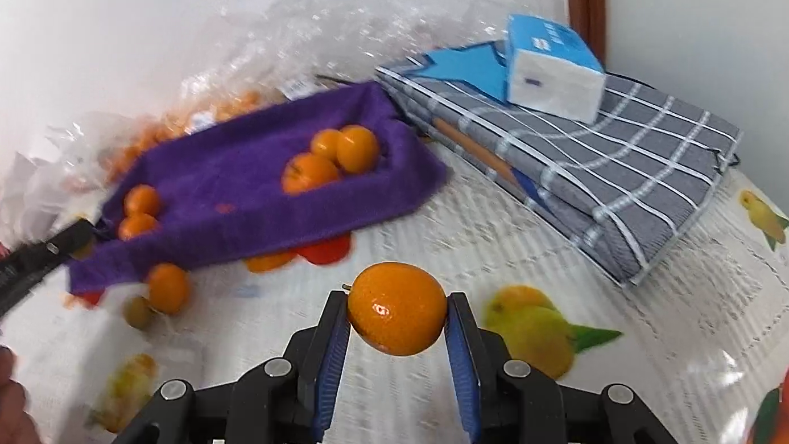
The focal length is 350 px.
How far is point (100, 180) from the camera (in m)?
0.386
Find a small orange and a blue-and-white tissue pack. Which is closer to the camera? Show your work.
Small orange: pixel (397, 304), depth ≈ 10.1 cm
Blue-and-white tissue pack: pixel (556, 76), depth ≈ 26.8 cm
Compare the depths: 10.1 < 26.8
Closer to the camera: small orange
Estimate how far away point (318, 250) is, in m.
0.236
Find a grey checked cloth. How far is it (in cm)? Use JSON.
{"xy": [622, 184], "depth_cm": 19.9}
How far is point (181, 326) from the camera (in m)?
0.198
